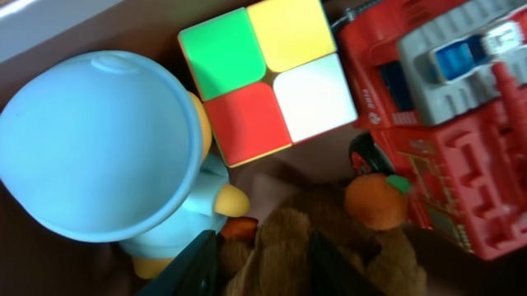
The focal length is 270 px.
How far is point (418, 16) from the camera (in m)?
0.08
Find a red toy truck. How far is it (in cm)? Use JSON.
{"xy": [434, 53], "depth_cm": 7.3}
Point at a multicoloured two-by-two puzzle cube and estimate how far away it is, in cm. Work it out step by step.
Location: (262, 57)
Edges: (204, 100), (335, 51)
Apparent span = √((335 − 204)² + (100 − 51)²) = 140 px
Physical span ≈ 4.7 cm
Distance = focal length × physical span ÷ apparent span = 270 × 4.7 ÷ 140 = 9.1 cm
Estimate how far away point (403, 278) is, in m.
0.09
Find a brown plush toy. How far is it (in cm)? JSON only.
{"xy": [264, 268], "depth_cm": 8.2}
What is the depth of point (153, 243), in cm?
10.4
